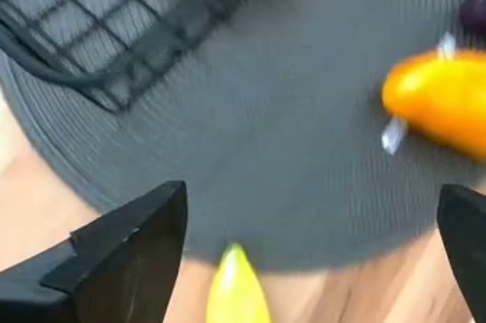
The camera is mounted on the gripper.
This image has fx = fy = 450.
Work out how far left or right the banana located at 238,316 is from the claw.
1.2 in to the left
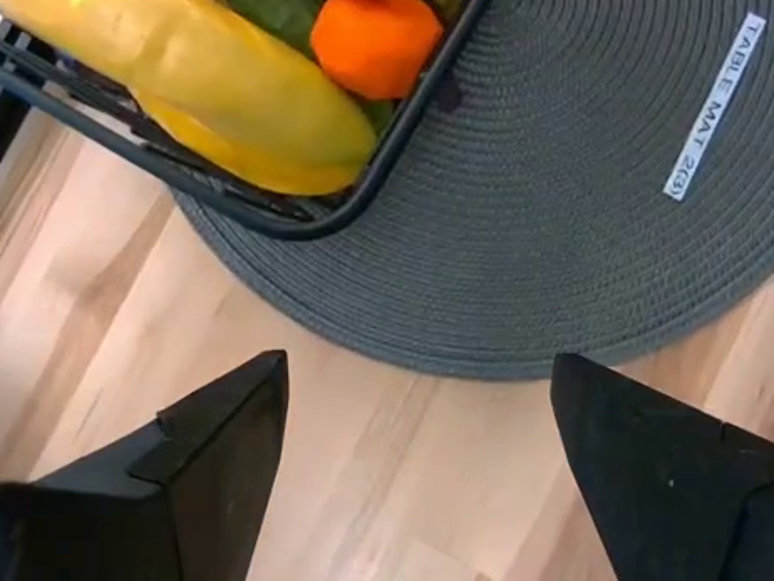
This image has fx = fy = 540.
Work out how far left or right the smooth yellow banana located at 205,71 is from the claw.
2.4 in to the left
